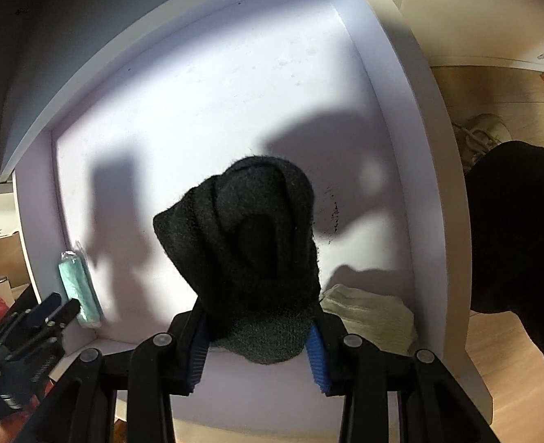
As for the surface at column 371, row 270 and the surface at column 175, row 249, the farther away is the surface at column 371, row 270.
For the surface at column 112, row 319 versus the surface at column 176, row 139, closer to the camera is the surface at column 176, row 139.
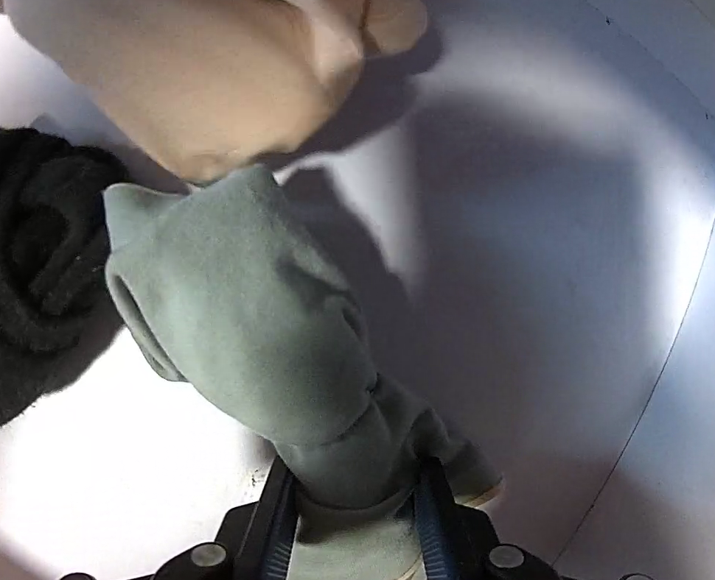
As for the surface at column 245, row 531 and the surface at column 487, row 9, the farther away is the surface at column 487, row 9.
For the surface at column 220, row 301 versus the surface at column 95, row 126, closer to the camera is the surface at column 220, row 301.
